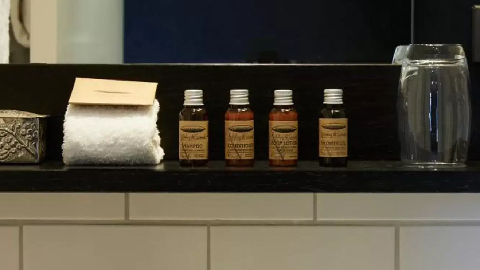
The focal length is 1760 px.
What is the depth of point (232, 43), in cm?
176.4
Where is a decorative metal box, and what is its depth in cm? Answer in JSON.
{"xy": [4, 137], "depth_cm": 169.2}
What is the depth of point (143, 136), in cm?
166.4
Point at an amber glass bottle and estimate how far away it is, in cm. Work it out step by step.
Pixel: (239, 130)
Edge pixels: (238, 89), (240, 167)
Size in the image = √((240 − 238)² + (167 − 89)²) = 78 px
Real size ≈ 7.4 cm
Depth = focal length × real size ÷ size in the image = 1760 × 7.4 ÷ 78 = 167.0 cm
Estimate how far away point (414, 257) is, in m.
1.805
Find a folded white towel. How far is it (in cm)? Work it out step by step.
Pixel: (111, 135)
Edge pixels: (63, 135), (160, 137)
Size in the image = √((160 − 63)² + (137 − 135)²) = 97 px
Real size ≈ 9.2 cm
Depth = focal length × real size ÷ size in the image = 1760 × 9.2 ÷ 97 = 166.9 cm
